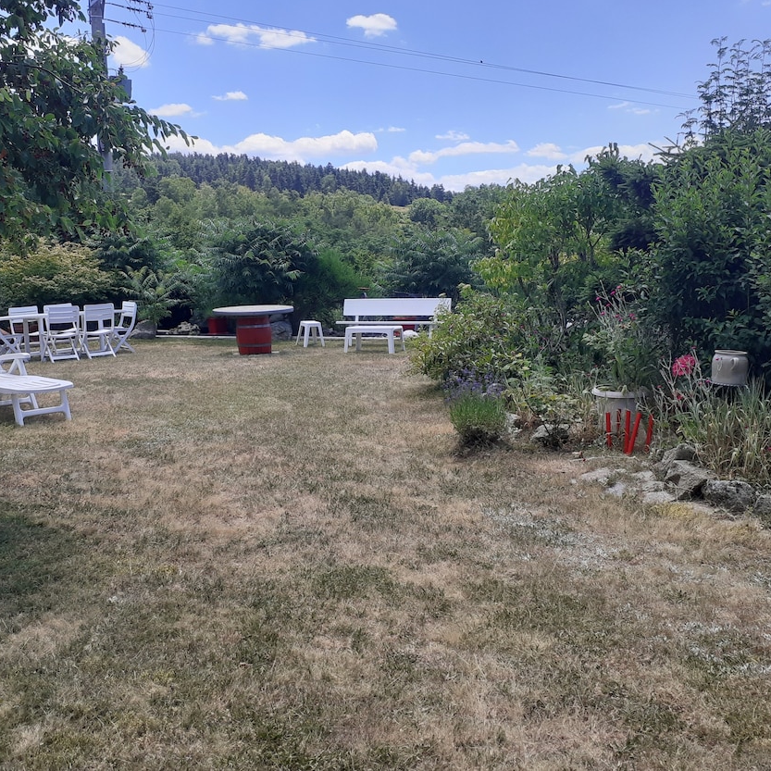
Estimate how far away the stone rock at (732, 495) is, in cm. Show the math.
Endpoints: (703, 485), (753, 504)
Actual span ≈ 28.3 cm
Span in pixels = √((753 − 703)² + (504 − 485)²) = 53 px
Focal length ≈ 760 px
Depth = focal length × actual span / span in pixels = 760 × 28.3 / 53 = 405.8 cm
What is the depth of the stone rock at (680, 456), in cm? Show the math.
Endpoints: (657, 473), (694, 449)
Actual span ≈ 26.6 cm
Span in pixels = √((694 − 657)² + (473 − 449)²) = 44 px
Depth = focal length × actual span / span in pixels = 760 × 26.6 / 44 = 459.5 cm
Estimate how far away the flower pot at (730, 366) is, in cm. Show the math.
Endpoints: (711, 368), (749, 368)
Actual span ≈ 23.9 cm
Span in pixels = 749 − 711 = 38 px
Depth = focal length × actual span / span in pixels = 760 × 23.9 / 38 = 478.0 cm
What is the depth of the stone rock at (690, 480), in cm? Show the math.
Endpoints: (666, 469), (701, 492)
Actual span ≈ 23.5 cm
Span in pixels = √((701 − 666)² + (492 − 469)²) = 42 px
Depth = focal length × actual span / span in pixels = 760 × 23.5 / 42 = 425.2 cm
